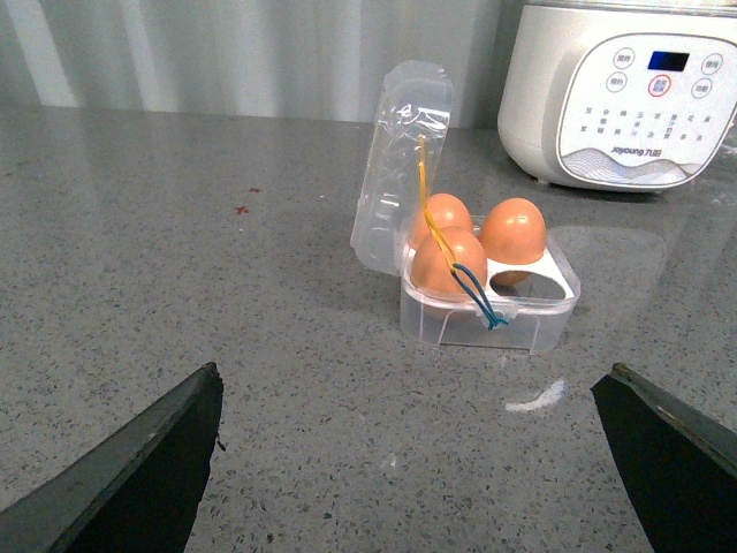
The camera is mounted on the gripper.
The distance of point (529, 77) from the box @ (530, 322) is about 0.32 m.
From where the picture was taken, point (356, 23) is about 0.64 m away.
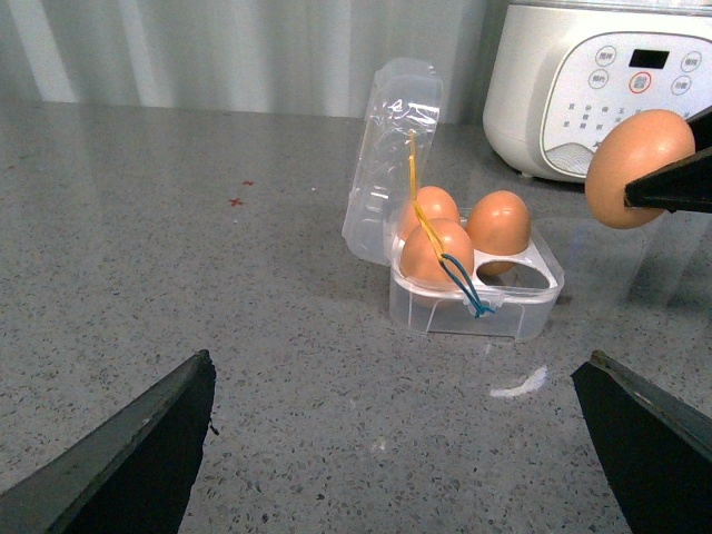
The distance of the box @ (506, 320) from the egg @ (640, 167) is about 0.10 m.
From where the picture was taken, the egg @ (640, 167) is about 0.22 m away.
